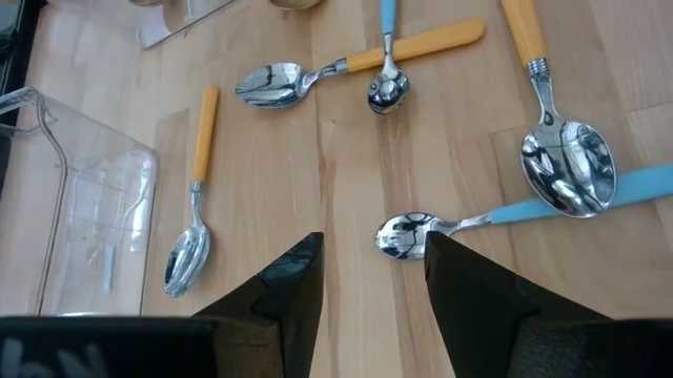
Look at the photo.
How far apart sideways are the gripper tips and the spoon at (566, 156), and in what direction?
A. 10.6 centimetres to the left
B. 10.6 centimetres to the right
B
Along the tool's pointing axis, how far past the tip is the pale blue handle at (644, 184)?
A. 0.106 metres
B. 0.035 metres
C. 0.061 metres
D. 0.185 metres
C
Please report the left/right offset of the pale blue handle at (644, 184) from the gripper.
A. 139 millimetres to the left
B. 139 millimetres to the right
B
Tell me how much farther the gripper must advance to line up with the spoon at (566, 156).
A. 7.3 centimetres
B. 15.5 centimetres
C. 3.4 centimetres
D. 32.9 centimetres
A
